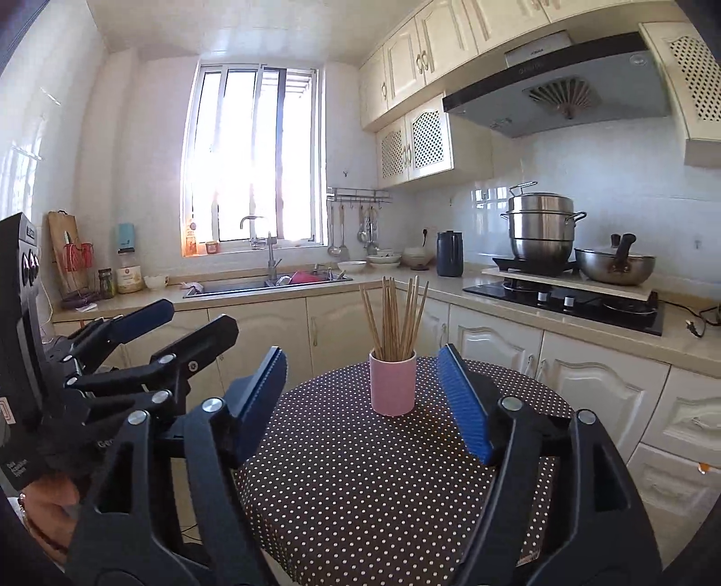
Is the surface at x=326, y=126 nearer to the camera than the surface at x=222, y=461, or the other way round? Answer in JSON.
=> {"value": "surface at x=222, y=461"}
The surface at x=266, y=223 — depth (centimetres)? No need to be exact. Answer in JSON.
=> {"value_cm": 155}
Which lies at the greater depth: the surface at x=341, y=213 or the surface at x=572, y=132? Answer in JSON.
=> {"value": "surface at x=341, y=213"}
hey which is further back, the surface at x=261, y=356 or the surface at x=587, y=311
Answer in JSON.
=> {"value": "surface at x=261, y=356"}
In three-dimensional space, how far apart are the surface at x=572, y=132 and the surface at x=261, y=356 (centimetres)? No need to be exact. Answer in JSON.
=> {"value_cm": 175}
